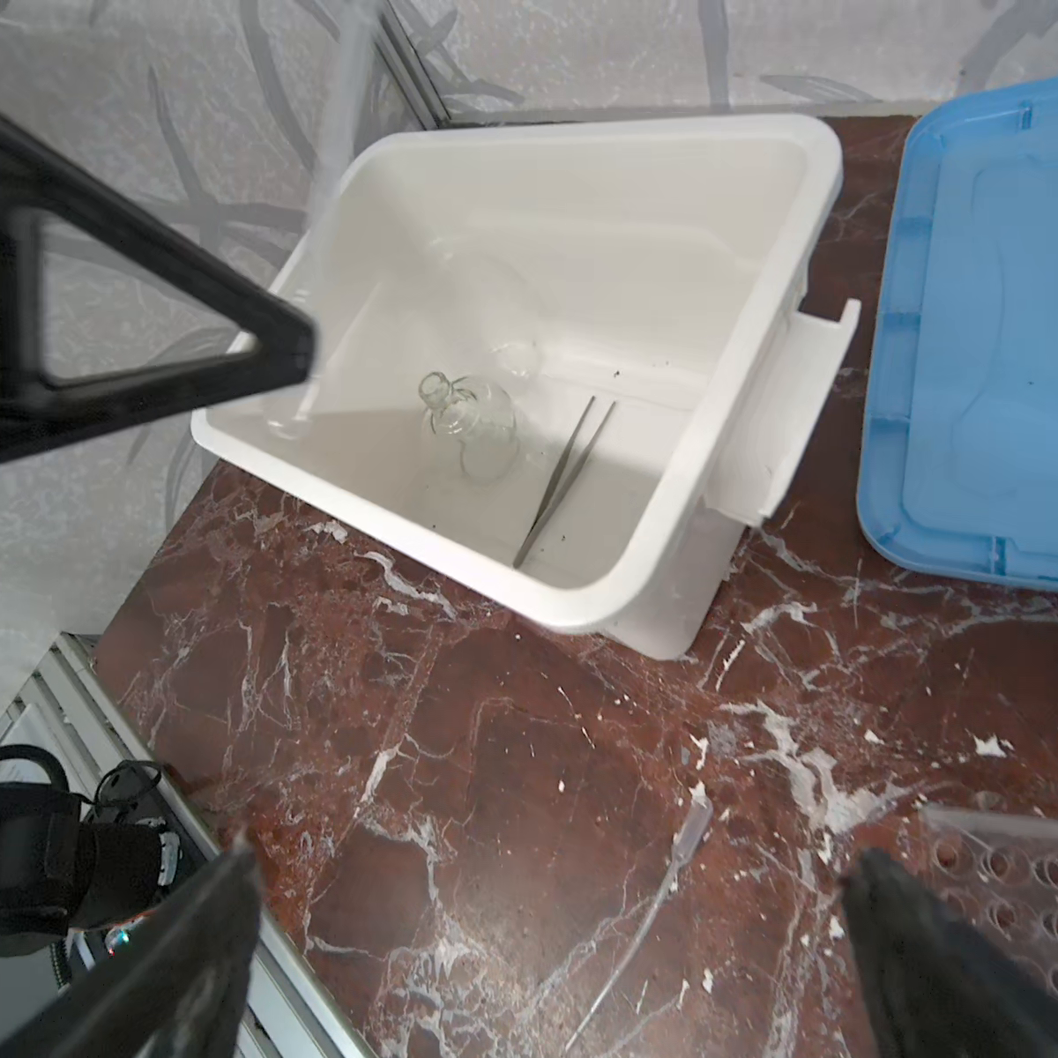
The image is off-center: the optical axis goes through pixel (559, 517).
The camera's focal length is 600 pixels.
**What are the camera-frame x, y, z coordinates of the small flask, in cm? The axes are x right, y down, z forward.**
(-5.6, -8.7, 44.7)

